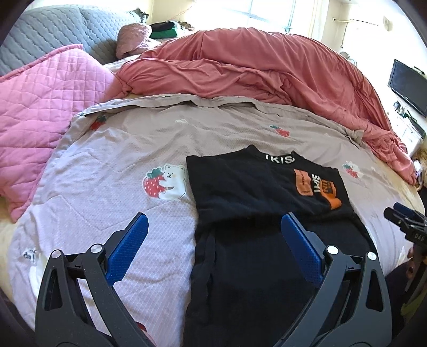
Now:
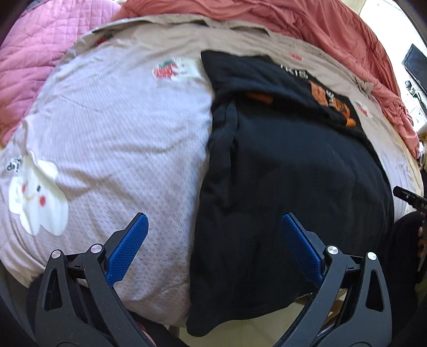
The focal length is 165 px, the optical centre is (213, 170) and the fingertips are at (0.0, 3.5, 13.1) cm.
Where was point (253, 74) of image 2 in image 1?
[234, 189]
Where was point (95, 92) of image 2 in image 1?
[93, 203]
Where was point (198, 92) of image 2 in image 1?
[183, 215]
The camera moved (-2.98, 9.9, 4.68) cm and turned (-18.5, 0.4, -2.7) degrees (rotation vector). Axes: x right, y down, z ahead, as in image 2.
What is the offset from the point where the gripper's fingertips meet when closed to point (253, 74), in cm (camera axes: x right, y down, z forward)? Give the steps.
Same point in image 1: (234, 189)
Lens distortion: too large to triangulate
Depth ~ 22.3 cm
Right of the camera ~ 6.3 cm
Down from the camera ~ -15.2 cm
Offset = (right, down, depth) - fingertips = (6.3, -15.2, 22.3) - (0.0, 3.5, 13.1) = (6.3, -18.7, 9.2) cm
Between the fingers? no
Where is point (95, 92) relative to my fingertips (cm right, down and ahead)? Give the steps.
Same point in image 1: (93, 203)
Lens distortion: too large to triangulate
Depth ~ 19.4 cm
Right of the camera ~ -19.1 cm
Down from the camera ~ -12.7 cm
Offset = (right, down, depth) - fingertips = (-19.1, -12.7, 19.4) - (0.0, 3.5, 13.1) = (-19.1, -16.2, 6.3) cm
Between the fingers? no
